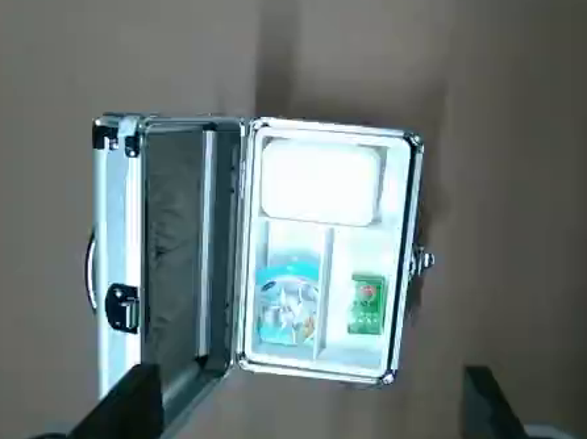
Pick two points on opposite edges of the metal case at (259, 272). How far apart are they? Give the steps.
Physical span ~ 25.2 cm
Opposite edges: (256, 371), (264, 119)
Span in pixels = sqrt((264 - 256)**2 + (371 - 119)**2) = 252 px
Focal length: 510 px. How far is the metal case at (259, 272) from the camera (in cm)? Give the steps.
Depth = focal length * physical span / span in pixels = 510 * 25.2 / 252 = 51.0 cm
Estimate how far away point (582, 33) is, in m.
0.551
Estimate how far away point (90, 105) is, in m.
0.593
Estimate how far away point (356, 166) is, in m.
0.478
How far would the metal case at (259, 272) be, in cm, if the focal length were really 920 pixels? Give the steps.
Depth = focal length * physical span / span in pixels = 920 * 25.2 / 252 = 92.0 cm
